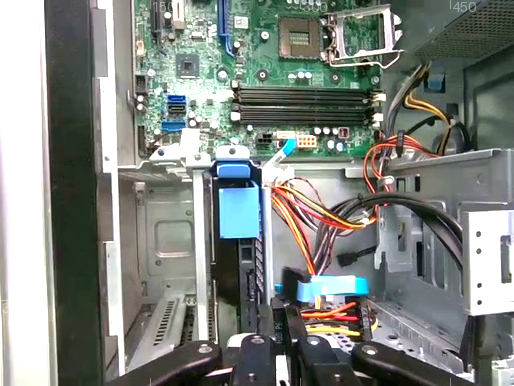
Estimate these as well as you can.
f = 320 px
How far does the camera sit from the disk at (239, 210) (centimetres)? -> I'd say 17cm.
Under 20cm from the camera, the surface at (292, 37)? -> no
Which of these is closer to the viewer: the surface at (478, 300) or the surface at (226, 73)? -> The surface at (478, 300) is nearer the lens.
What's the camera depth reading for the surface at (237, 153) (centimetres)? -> It's roughly 16cm from the lens.
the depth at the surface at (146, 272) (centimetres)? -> Around 31cm.
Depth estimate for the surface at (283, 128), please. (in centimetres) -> 31cm.
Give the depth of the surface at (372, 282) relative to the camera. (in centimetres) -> I'd say 34cm.
